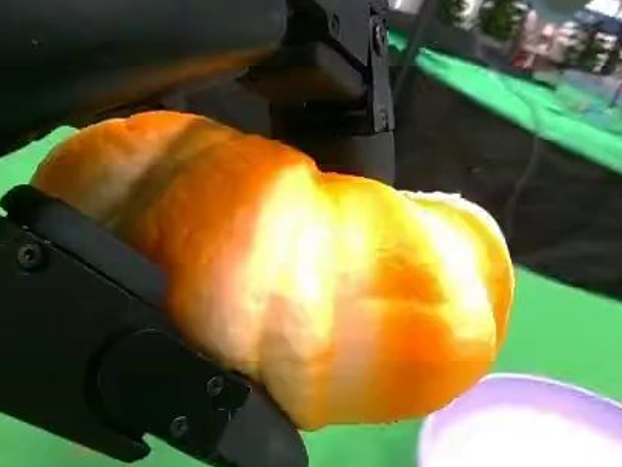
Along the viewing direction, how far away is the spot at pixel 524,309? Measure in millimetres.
454 millimetres

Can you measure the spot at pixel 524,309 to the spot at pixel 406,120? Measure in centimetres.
56 centimetres

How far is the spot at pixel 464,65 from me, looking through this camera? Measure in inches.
39 inches

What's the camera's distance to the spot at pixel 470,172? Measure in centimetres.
97 centimetres

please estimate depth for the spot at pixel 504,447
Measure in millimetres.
290 millimetres

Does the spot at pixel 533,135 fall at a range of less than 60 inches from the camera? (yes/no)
Yes

